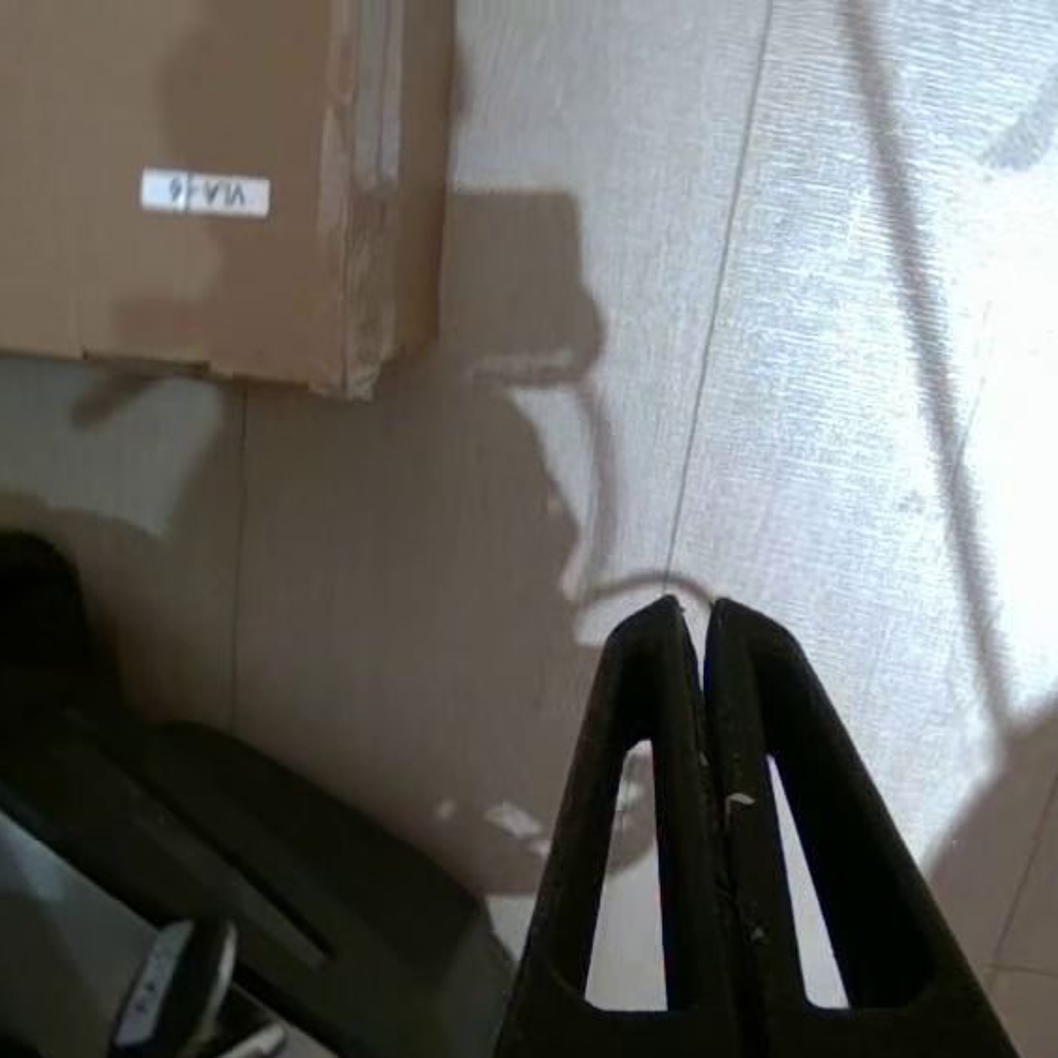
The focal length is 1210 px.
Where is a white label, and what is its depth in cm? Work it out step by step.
Position in the image: (188, 194)
Opposite edges: (141, 189), (268, 196)
Size in the image = √((268 − 141)² + (196 − 189)²) = 127 px
Real size ≈ 4.1 cm
Depth = focal length × real size / size in the image = 1210 × 4.1 / 127 = 39.1 cm
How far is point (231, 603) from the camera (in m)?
0.61
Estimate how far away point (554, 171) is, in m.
0.52
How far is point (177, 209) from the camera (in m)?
0.38
